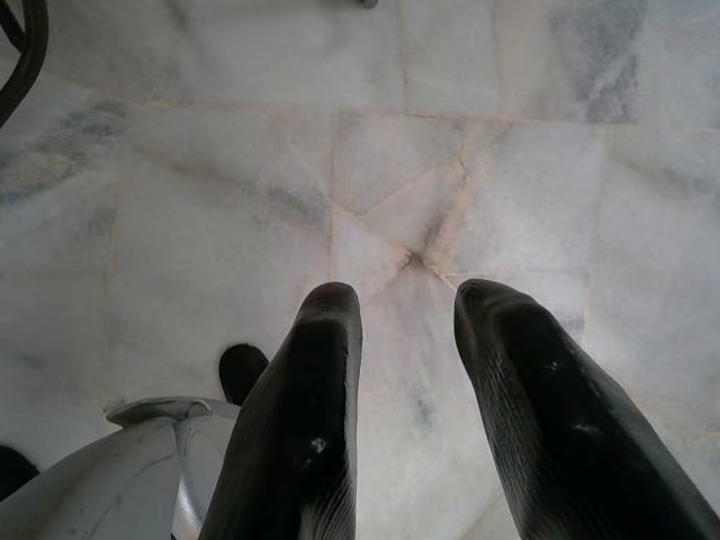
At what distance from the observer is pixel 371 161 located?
699mm

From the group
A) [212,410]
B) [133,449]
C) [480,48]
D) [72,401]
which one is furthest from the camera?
[480,48]

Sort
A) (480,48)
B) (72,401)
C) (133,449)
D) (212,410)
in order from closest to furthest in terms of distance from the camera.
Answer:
(133,449)
(212,410)
(72,401)
(480,48)

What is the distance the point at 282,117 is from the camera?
69.6 centimetres

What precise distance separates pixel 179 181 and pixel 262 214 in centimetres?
13.3

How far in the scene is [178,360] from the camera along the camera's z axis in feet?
2.122

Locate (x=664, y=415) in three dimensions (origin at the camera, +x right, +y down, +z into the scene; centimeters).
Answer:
(46.5, 23.1, 69.4)

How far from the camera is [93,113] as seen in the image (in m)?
0.680

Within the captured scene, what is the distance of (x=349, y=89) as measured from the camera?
2.326 feet

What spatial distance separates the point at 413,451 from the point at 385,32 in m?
0.649

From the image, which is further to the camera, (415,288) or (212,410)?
(415,288)

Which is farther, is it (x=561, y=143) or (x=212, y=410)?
(x=561, y=143)

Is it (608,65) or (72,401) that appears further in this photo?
(608,65)

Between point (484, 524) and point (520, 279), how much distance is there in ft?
1.193

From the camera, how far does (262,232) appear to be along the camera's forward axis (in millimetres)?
675

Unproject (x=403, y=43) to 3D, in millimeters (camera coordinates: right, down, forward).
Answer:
(67, -356, 724)

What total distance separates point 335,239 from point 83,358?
1.300ft

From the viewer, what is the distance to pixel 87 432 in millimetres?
629

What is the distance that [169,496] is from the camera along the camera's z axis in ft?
0.780

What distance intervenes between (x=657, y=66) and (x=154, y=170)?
2.724ft

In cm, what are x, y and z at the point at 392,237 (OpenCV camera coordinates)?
(4.6, -4.2, 68.9)

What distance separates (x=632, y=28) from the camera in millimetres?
760

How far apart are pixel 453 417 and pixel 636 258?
1.260 feet
